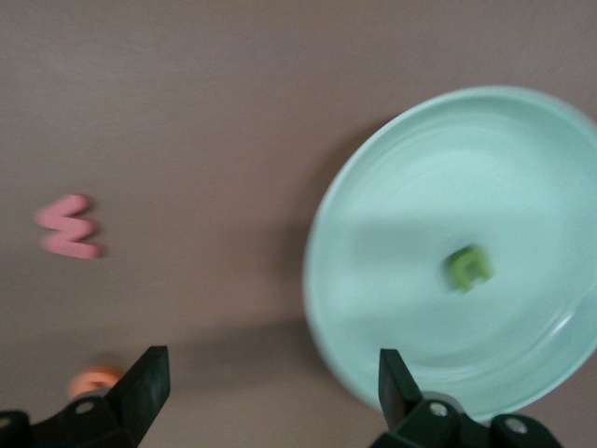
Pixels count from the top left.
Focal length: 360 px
Input: Which is at less depth: the spot at pixel (562,254) or the spot at pixel (216,95)?
Output: spot at pixel (216,95)
Input: What's the depth of the green plate at (373,307) in this frame, in centimeters?
Output: 22.4
Input: camera to the spot at pixel (496,165) distance pls
(Unit: centimeters)
Output: 21.8
Input: Distance of the spot at pixel (106,349) from the lens, in centimeters?
Output: 21.5
Input: In three-dimensional space, how far apart are the spot at pixel (572,60) and the spot at pixel (381,36), in centimeters?
Output: 12.0
Input: what is distance between the green plate at (373,307) and the spot at pixel (216,95)
(Unit: centimeters)
Output: 15.5
